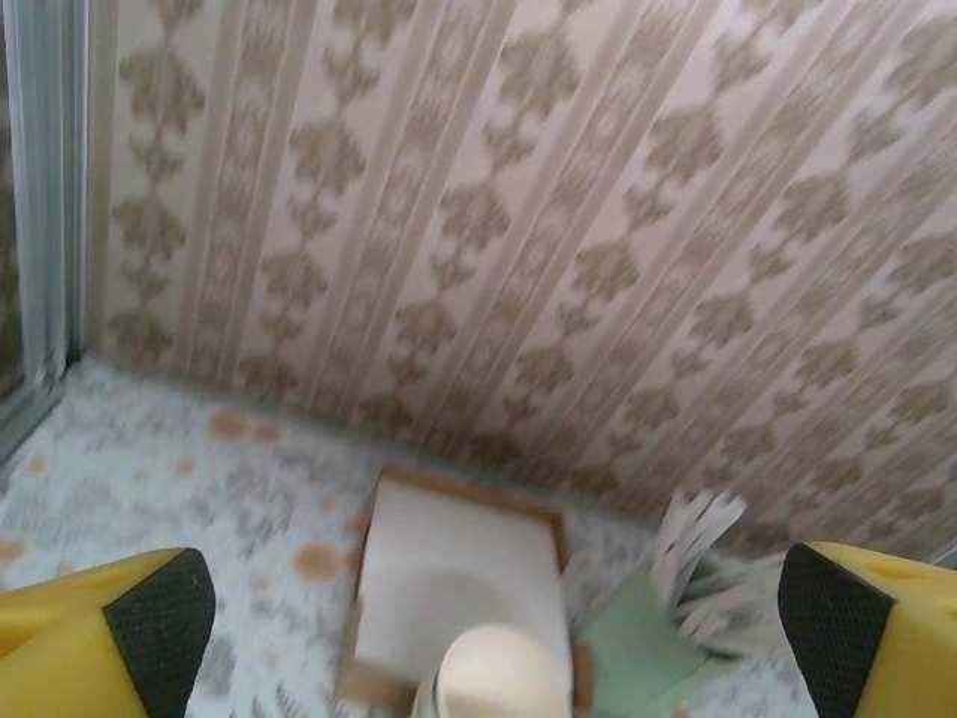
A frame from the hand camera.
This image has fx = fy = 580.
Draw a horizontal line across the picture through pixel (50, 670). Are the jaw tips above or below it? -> above
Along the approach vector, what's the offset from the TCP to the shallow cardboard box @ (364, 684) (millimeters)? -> approx. 223 millimeters
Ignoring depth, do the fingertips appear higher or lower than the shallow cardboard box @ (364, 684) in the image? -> higher
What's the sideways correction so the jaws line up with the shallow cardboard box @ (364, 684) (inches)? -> 3.7 inches to the left
